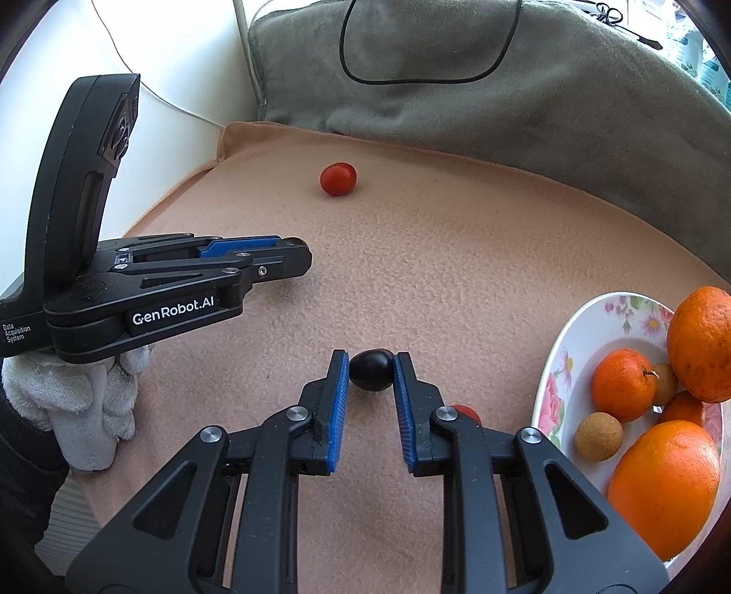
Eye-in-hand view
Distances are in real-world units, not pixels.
1. What's the length of the vector from the point at x=225, y=176 to the point at x=580, y=185? Tell me briefly.
Roughly 400 millimetres in a straight line.
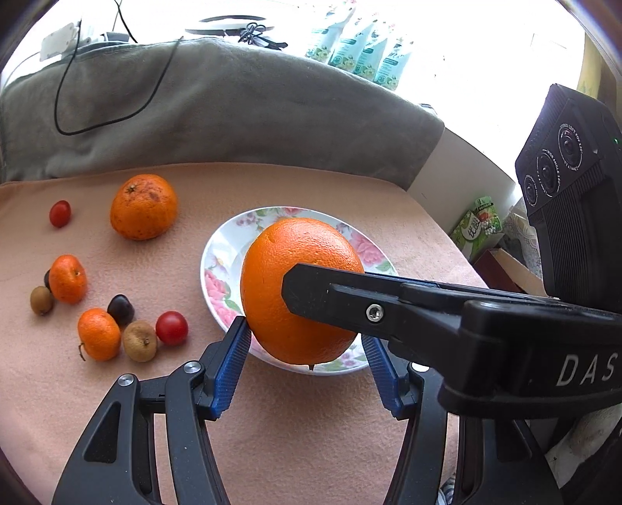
2. What's the length of the vector from the point at x=247, y=246 to the point at x=346, y=289? Tell me briefly.
Roughly 163 millimetres in a straight line.
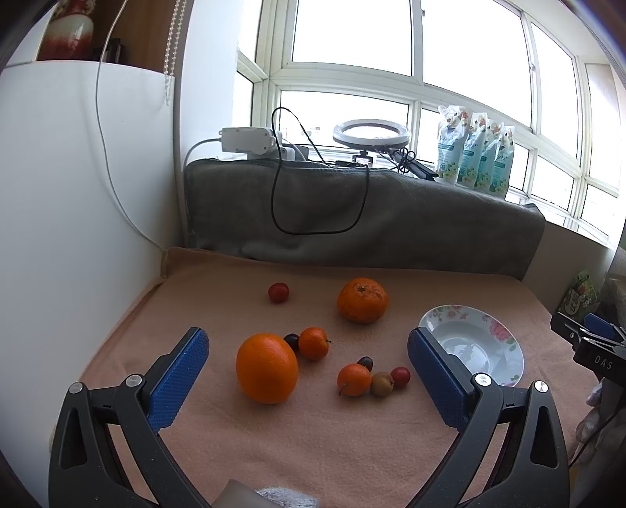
3. What's the length of the vector from the point at x=468, y=309 to the point at x=271, y=281? Tell me briefly.
Roughly 342 millimetres in a straight line.
